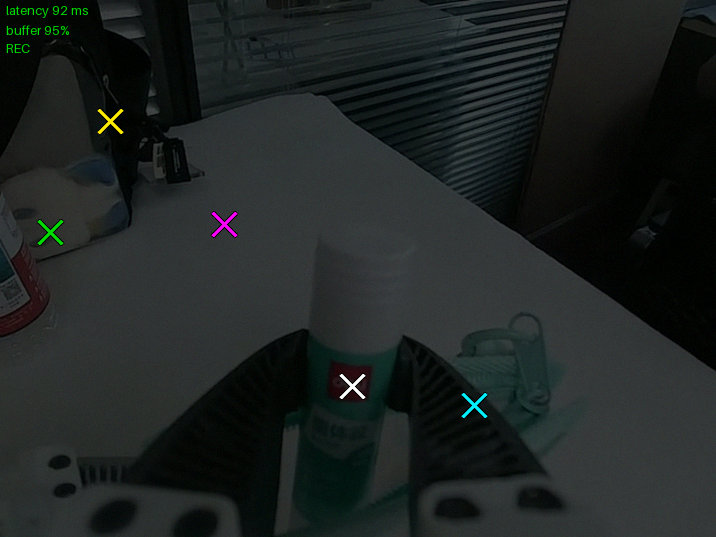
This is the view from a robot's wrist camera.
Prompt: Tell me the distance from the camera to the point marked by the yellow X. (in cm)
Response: 37.9 centimeters.

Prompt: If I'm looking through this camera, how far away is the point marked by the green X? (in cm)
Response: 39.0 centimeters.

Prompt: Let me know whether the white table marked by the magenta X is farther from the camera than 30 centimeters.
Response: Yes.

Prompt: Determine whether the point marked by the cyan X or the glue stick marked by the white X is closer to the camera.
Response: The point marked by the cyan X.

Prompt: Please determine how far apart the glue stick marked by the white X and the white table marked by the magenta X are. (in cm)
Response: 36.9 centimeters.

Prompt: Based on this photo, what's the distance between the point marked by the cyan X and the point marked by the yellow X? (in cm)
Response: 36.7 centimeters.

